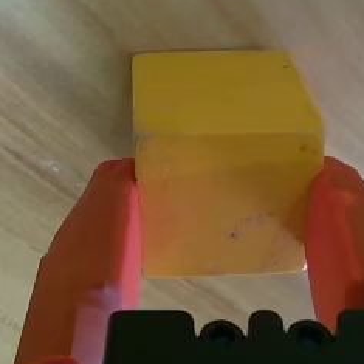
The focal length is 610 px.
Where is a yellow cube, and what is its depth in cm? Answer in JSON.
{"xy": [220, 169], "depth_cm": 12.7}
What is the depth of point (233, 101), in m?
0.13
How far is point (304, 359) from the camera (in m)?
0.08
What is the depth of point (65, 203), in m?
0.17
